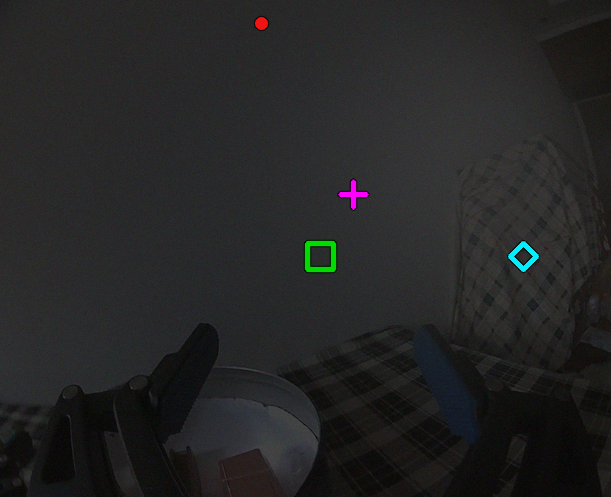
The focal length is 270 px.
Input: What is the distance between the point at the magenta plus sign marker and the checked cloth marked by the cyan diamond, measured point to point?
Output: 39.9 cm
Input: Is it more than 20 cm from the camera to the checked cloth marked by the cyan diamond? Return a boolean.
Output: true
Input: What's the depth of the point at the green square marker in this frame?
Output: 42.3 cm
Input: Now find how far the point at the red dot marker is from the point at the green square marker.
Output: 43.7 cm
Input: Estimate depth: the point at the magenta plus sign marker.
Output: 44.5 cm
